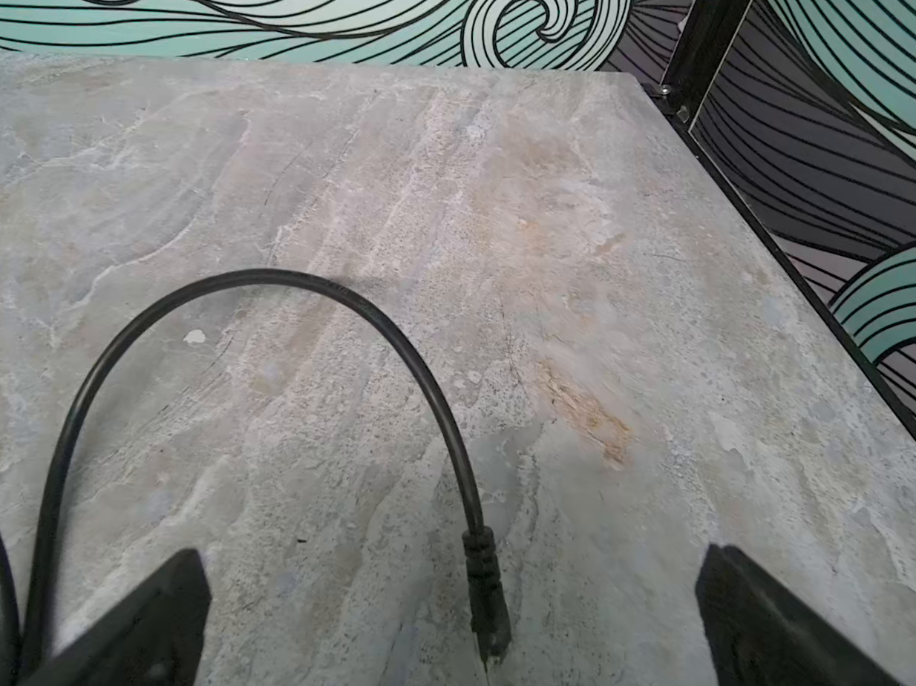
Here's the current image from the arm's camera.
What lateral offset separates the black plug at (x=485, y=563) from the gripper's fingertips?
Answer: 0.4 inches to the right
how far till the fingertips are even with the black plug at (x=485, y=563)
Answer: 1.5 inches
